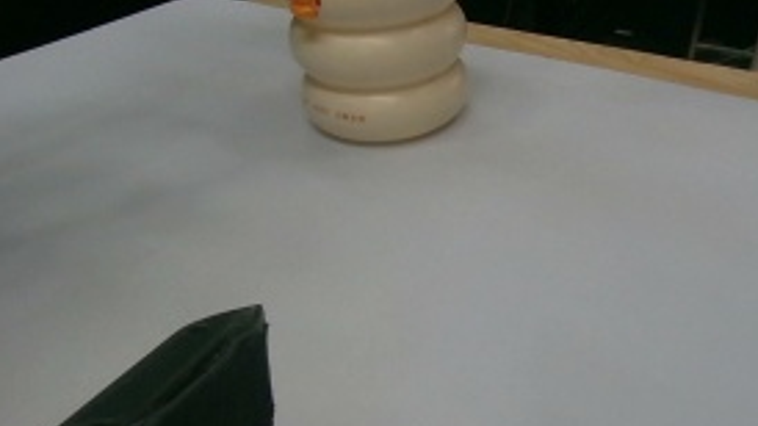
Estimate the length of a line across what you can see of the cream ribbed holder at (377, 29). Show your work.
Actual span ≈ 8.8 cm
Edge pixels: (297, 58), (457, 58)
Span in pixels = 457 - 297 = 160 px
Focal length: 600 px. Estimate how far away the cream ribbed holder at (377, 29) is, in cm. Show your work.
Depth = focal length · actual span / span in pixels = 600 · 8.8 / 160 = 33.0 cm
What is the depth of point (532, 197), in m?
0.303
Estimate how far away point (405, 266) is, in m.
0.266
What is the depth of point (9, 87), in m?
0.444
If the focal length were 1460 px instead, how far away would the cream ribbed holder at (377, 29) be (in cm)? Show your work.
Depth = focal length · actual span / span in pixels = 1460 · 8.8 / 160 = 80.3 cm
